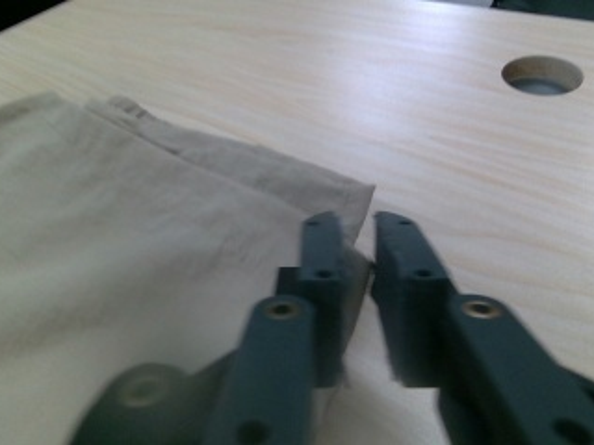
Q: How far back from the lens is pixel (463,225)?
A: 192 millimetres
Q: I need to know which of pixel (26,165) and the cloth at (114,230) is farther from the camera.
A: pixel (26,165)
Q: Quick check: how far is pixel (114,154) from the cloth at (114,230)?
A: 72 millimetres
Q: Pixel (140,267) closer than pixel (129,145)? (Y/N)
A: Y
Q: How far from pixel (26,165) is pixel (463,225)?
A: 284 millimetres
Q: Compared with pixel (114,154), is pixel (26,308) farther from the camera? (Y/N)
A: N
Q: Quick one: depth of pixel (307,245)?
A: 89 millimetres
